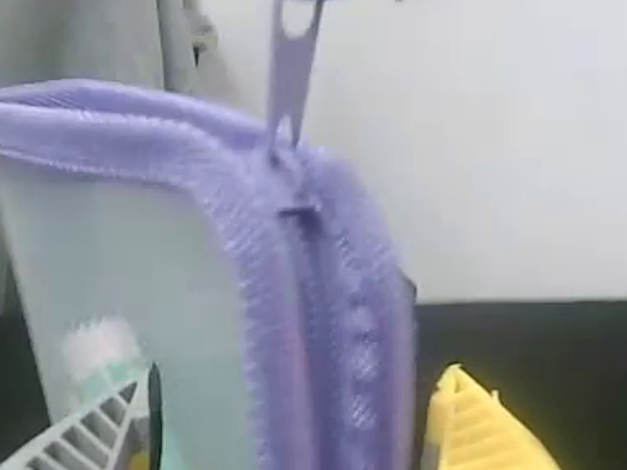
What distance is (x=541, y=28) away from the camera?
3.623 feet

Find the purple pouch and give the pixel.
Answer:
(143,246)

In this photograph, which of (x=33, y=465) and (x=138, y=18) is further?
(x=138, y=18)

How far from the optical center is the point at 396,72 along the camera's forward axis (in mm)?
1465

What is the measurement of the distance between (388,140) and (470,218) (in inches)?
12.36

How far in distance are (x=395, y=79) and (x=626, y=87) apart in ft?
1.875

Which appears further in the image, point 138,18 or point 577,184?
point 577,184

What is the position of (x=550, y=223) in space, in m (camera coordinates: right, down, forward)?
(0.326, -0.015, 1.071)

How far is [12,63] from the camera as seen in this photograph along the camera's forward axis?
48.9cm

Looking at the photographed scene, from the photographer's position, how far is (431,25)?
1366 millimetres

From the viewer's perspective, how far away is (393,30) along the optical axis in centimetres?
148.1

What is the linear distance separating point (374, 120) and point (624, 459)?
1.166 m

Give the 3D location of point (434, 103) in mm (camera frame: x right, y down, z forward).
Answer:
(211, -230, 1350)

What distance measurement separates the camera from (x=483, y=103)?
48.09 inches

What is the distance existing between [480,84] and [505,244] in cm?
26.4

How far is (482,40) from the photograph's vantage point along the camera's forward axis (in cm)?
123.3

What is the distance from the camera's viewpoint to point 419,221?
1.387 metres
